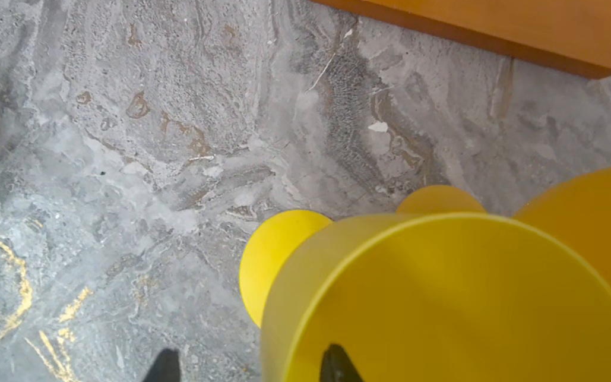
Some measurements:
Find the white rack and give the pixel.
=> not visible
How far off is the surface at x=278, y=52 from whoever took this picture? Measure in cm. Roughly is fine. Write numbers in words.
=> twenty-six centimetres
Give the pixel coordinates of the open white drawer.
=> no open white drawer in this image
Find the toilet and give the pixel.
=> not found
what is distance of the marble table at x=132, y=9 to the camera
Measure in cm. Roughly is fine. Write numbers in words.
=> twenty-three centimetres
